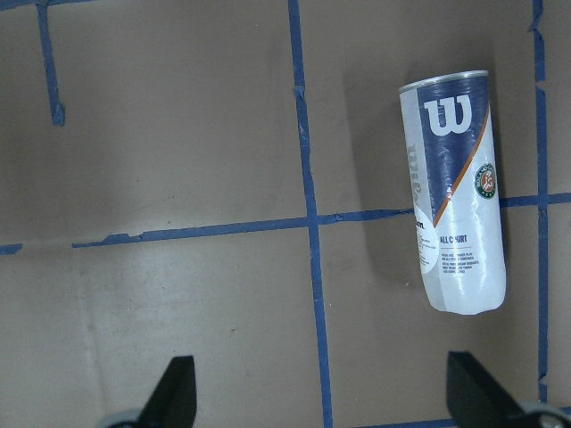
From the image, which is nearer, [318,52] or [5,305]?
[318,52]

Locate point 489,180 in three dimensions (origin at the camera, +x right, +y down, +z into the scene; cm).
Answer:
(17.2, -2.7, 35.7)

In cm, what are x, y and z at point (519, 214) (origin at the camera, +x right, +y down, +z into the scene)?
(23.8, 0.3, 42.8)

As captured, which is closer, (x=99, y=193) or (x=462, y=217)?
(x=462, y=217)

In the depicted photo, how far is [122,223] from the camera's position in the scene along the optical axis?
1.390ft

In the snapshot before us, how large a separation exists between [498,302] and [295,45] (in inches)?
11.99

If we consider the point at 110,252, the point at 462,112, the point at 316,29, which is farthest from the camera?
the point at 110,252

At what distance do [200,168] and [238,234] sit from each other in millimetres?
78

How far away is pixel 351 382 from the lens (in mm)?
449

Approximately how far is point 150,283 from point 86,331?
0.088m

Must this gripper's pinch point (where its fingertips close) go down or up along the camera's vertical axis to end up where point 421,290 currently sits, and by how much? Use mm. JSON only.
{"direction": "down", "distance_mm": 24}

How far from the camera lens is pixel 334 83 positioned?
40.8cm

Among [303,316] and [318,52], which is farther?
[303,316]

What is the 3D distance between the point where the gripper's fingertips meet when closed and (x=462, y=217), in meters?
0.246

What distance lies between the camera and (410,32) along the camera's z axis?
0.402 m

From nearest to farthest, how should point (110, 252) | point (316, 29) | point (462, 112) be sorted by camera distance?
point (462, 112) < point (316, 29) < point (110, 252)

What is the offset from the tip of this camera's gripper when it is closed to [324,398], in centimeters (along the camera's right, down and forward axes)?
(2.6, 14.5, 29.2)

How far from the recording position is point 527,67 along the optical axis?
0.407 metres

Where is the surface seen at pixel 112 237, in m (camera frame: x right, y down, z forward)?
(-0.184, 0.027, 0.426)

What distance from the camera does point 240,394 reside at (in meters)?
0.450

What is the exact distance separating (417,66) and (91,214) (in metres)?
0.361

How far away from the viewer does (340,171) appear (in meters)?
0.419

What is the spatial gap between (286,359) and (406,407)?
0.471 ft

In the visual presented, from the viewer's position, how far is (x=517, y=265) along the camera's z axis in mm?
434

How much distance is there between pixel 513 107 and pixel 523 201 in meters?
0.097

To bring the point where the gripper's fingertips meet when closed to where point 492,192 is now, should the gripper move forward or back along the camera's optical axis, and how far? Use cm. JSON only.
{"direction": "forward", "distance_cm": 20.0}

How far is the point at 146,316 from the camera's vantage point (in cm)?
43.7
